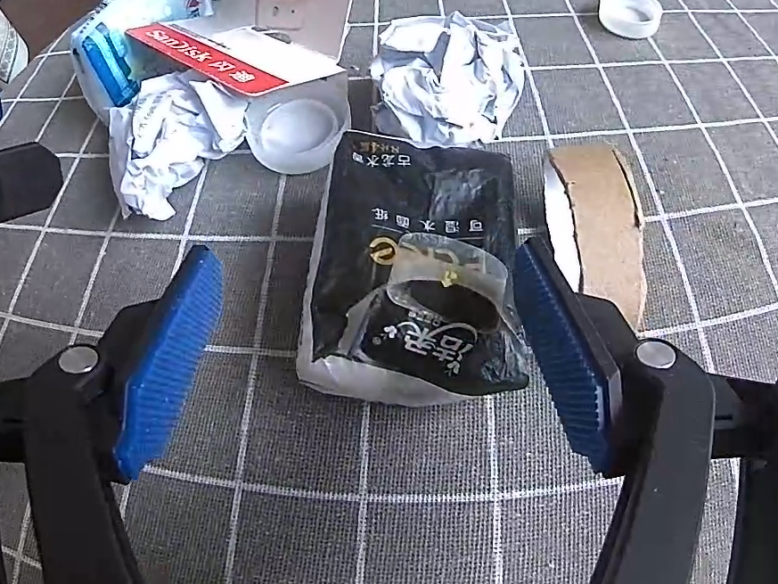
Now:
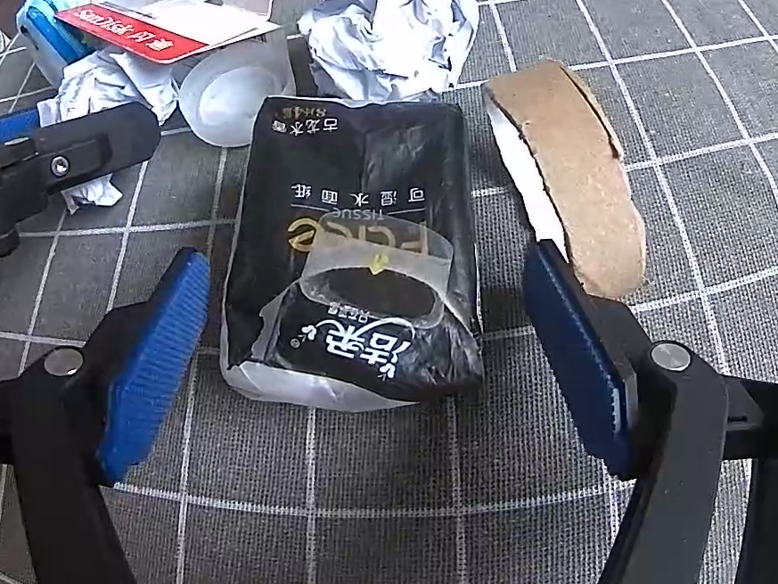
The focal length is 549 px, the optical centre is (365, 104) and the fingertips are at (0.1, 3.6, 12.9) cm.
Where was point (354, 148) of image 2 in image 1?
[424, 183]
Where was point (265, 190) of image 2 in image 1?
[348, 211]
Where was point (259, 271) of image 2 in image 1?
[344, 279]
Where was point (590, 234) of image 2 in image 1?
[606, 279]
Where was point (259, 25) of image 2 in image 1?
[332, 67]
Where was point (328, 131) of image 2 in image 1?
[402, 166]
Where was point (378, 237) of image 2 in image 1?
[445, 257]
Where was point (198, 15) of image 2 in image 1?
[270, 51]
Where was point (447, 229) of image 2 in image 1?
[501, 255]
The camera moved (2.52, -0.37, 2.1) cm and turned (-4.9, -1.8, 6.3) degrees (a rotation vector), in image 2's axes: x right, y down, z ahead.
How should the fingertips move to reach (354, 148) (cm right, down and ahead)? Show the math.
Match in image 1: (424, 183)
Lens distortion: small
With the camera's turn undone = (424, 183) rotated by (4.9, 1.8, -6.3) degrees = (447, 128)
Shift in x = 447 − 354 = 93 px
Pixels from centre = 447 − 365 = 82 px
Depth = (focal length × move right − pixels from centre × move ahead) ÷ shift = (549 × 2.52 − 82 × 2.1) ÷ 93 = (1383.48 − 172.2) ÷ 93 = 1211.28 ÷ 93 = 13.0 cm
Right of the camera = (x − centre x) × depth ÷ focal length = (354 − 365) × 13.0 ÷ 549 = -0.3 cm
Down from the camera = (y − centre y) × depth ÷ focal length = (148 − 104) × 13.0 ÷ 549 = 1.0 cm
Offset = (right, down, depth) − fingertips = (-0.3, 1.0, 13.0) − (0.1, 3.6, 12.9) = (-0.4, -2.6, 0.1) cm
Between the fingers? no
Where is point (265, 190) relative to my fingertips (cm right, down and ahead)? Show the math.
Match in image 1: (348, 211)
Lens distortion: small
With the camera's turn undone = (348, 211) rotated by (4.9, 1.8, -6.3) degrees = (374, 163)
Shift in x = 374 − 265 = 109 px
Pixels from centre = 374 − 365 = 9 px
Depth = (focal length × move right − pixels from centre × move ahead) ÷ shift = (549 × 2.52 − 9 × 2.1) ÷ 109 = (1383.48 − 18.9) ÷ 109 = 1364.58 ÷ 109 = 12.5 cm
Right of the camera = (x − centre x) × depth ÷ focal length = (265 − 365) × 12.5 ÷ 549 = -2.3 cm
Down from the camera = (y − centre y) × depth ÷ focal length = (190 − 104) × 12.5 ÷ 549 = 2.0 cm
Offset = (right, down, depth) − fingertips = (-2.3, 2.0, 12.5) − (0.1, 3.6, 12.9) = (-2.4, -1.6, -0.4) cm
Between the fingers? maybe
